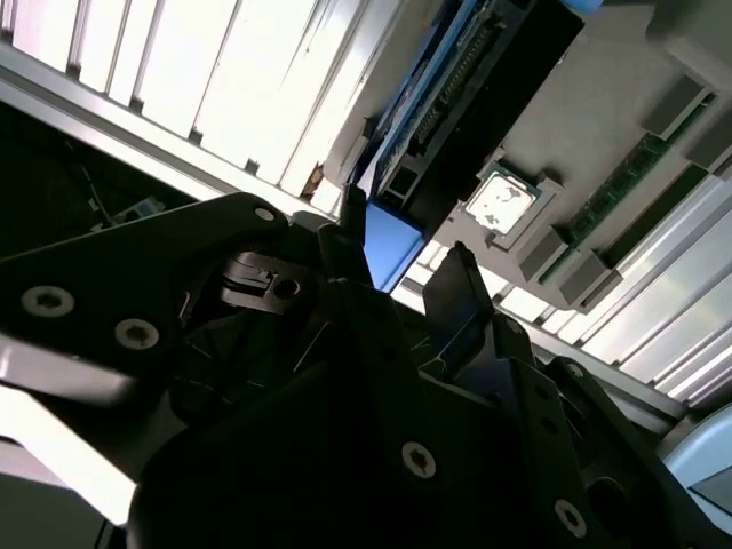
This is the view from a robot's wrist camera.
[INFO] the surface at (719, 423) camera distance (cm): 34.5
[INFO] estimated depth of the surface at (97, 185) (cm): 119.4
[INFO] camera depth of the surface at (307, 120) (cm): 28.0
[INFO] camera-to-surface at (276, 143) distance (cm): 28.9
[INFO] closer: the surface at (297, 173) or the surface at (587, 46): surface at (587, 46)
